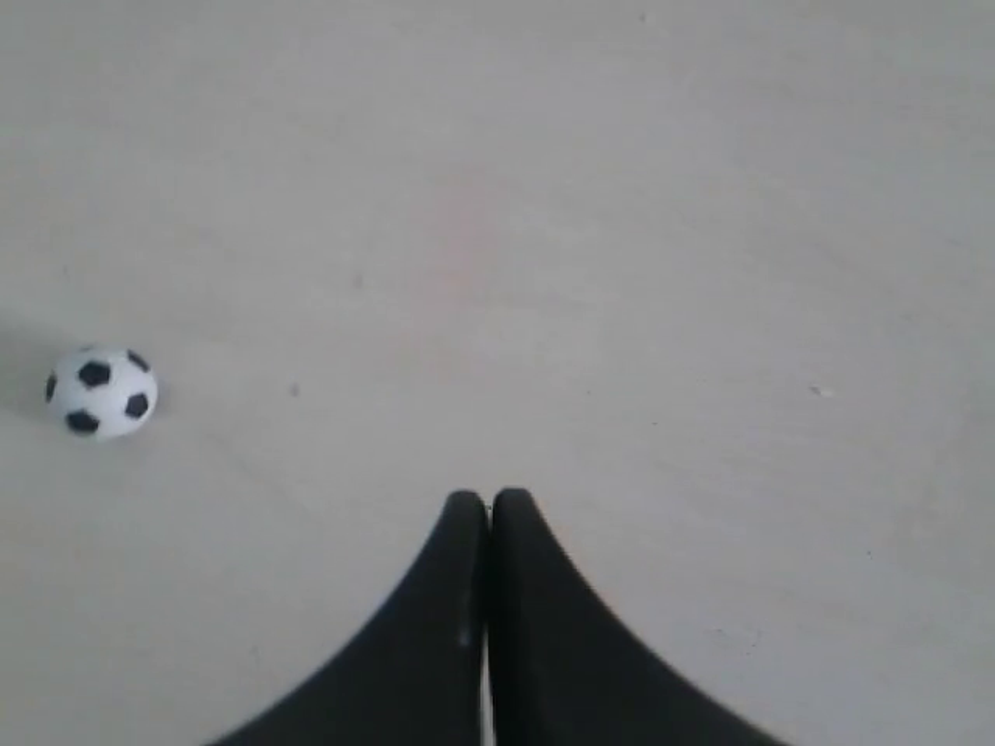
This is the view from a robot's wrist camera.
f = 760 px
<question>Does the ball at (101, 389) lie closer than 10 cm to the tips of the claw?</question>
<answer>no</answer>
